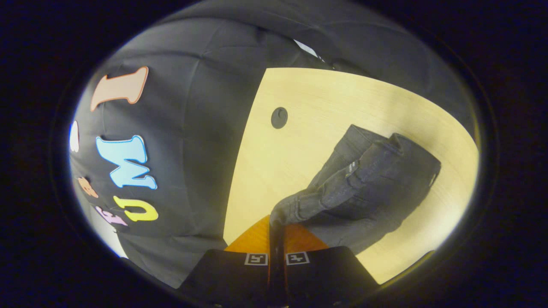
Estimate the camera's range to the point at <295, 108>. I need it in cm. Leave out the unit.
27.2
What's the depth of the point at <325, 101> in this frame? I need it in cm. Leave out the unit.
21.7
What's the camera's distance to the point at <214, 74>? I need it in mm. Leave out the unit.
350
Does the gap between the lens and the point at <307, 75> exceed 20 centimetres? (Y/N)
Y
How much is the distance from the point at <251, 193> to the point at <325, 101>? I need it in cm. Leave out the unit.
35.9
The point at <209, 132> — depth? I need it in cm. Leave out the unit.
46.8
